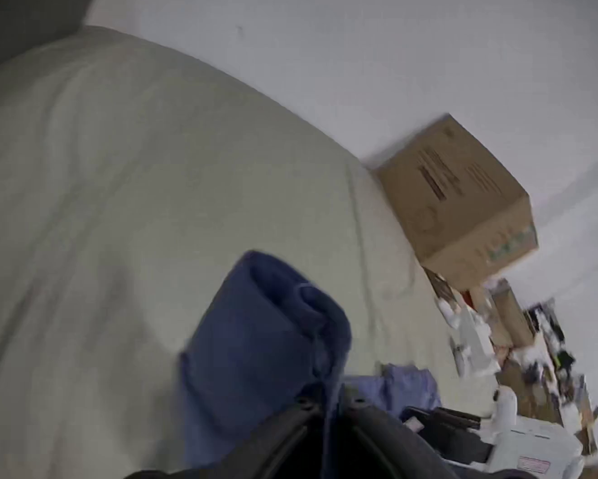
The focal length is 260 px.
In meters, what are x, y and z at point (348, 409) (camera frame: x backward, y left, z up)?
(-0.074, -0.016, -0.058)

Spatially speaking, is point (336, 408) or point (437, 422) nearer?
point (336, 408)

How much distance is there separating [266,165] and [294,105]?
0.558 m

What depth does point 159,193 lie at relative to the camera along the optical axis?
340 millimetres

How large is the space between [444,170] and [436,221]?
0.246 meters

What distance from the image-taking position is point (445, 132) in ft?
3.341

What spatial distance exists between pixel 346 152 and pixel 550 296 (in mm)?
2743

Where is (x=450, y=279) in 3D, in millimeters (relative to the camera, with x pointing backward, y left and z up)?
(-1025, -688, -167)

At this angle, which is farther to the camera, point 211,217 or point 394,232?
point 394,232

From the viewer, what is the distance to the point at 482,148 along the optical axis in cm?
83.8

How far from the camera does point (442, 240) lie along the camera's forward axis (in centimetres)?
86.0

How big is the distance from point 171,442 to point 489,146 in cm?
169.4

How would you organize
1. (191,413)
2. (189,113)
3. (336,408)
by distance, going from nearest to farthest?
(336,408) < (191,413) < (189,113)

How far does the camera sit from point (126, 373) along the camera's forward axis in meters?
0.183

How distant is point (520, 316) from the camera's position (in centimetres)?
129.1

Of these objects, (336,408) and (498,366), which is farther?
(498,366)

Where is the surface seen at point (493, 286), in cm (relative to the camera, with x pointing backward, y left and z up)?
(-148.1, -140.2, -29.5)

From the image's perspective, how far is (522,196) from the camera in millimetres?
652

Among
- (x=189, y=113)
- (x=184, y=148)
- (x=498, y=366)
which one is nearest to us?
(x=184, y=148)

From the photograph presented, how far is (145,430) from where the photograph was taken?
15.9 centimetres

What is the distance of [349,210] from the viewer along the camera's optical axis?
730 mm

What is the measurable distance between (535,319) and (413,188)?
194.4 cm

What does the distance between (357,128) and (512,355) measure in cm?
171.3
